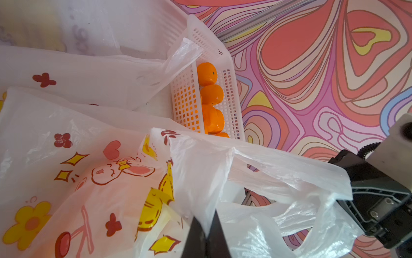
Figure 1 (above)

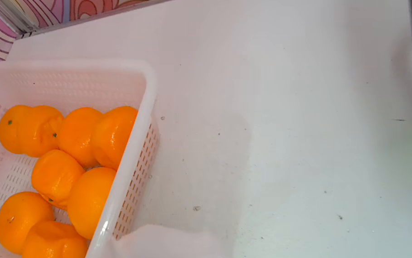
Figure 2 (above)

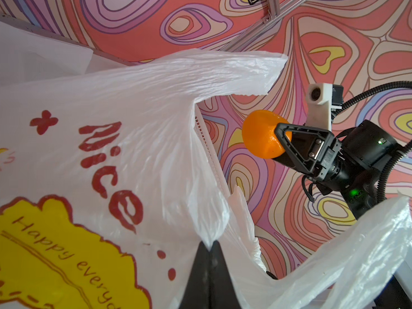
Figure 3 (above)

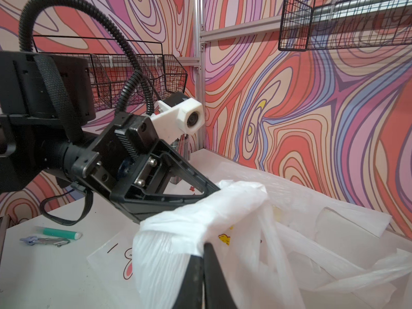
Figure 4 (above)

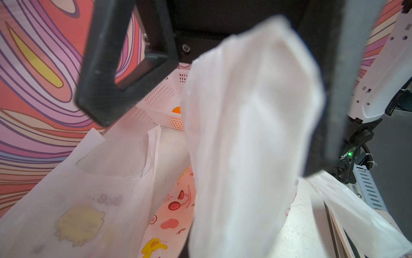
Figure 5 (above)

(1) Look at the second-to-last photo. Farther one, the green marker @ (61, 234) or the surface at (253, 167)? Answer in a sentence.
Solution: The more distant is the surface at (253, 167).
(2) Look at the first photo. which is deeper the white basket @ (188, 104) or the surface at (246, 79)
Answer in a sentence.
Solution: That would be the surface at (246, 79).
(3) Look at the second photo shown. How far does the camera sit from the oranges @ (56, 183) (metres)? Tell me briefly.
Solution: About 0.329 m.
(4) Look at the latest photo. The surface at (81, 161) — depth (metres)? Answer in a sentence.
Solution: The surface at (81, 161) sits about 0.451 m away.
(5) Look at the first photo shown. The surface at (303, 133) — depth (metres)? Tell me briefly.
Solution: About 0.687 m.
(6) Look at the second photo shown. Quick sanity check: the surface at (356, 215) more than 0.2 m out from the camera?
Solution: Yes
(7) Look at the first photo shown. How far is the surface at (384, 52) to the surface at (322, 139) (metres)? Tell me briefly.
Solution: About 0.332 m.
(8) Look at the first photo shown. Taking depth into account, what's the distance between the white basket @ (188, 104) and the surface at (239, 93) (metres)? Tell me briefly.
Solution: Best guess: 0.505 m.
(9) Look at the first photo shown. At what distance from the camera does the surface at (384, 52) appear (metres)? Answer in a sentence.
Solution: It's about 0.551 m away.
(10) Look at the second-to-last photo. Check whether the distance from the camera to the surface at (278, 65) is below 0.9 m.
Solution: Yes
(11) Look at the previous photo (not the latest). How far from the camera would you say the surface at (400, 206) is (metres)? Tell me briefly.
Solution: Roughly 0.438 m from the viewpoint.
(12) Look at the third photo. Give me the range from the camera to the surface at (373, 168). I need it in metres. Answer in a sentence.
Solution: The depth is 0.320 m.
